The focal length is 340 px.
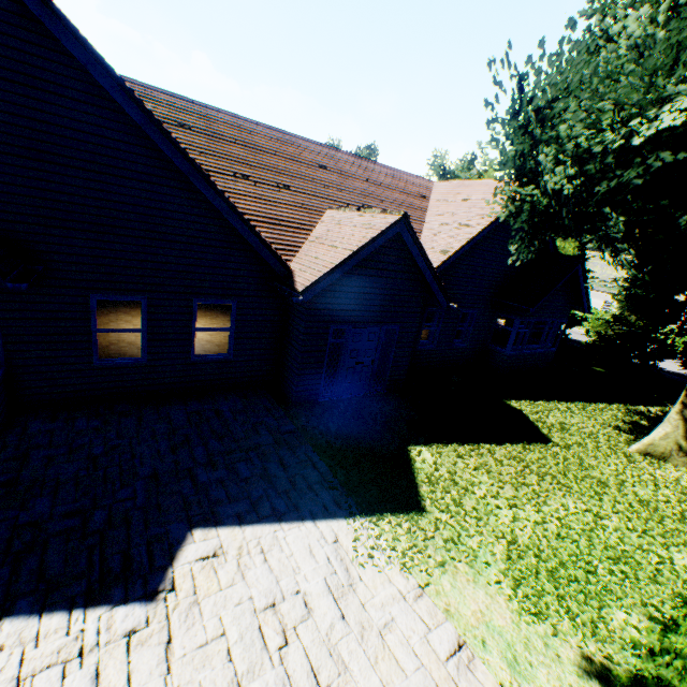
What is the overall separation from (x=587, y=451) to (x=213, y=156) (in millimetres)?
13695

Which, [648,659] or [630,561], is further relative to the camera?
[630,561]

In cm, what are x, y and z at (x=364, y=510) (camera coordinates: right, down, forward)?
(38, 302, 621)

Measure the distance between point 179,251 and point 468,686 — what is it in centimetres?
880

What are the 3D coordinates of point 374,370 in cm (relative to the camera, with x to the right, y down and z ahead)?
(96, 86, 1073)

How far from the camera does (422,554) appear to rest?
5.53 meters

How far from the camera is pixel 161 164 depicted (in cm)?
706

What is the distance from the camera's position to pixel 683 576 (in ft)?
19.6

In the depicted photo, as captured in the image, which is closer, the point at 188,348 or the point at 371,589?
the point at 371,589

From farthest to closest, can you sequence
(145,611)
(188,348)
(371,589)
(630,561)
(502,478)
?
(188,348)
(502,478)
(630,561)
(371,589)
(145,611)

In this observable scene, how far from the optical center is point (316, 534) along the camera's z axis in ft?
18.2

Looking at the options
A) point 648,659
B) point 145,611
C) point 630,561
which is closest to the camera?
point 648,659

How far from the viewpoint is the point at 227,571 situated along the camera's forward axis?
4734mm

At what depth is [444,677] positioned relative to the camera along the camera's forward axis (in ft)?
13.1

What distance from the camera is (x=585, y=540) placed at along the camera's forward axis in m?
6.39

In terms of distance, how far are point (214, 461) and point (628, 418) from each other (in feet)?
46.5

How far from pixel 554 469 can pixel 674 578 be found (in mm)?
2785

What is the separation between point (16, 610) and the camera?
390 cm

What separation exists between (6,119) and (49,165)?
78 cm

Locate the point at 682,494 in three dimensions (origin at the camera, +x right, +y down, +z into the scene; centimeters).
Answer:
(833, 371, 845)

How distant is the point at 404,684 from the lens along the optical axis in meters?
3.86

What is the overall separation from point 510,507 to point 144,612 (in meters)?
6.37

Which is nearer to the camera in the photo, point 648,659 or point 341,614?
point 648,659
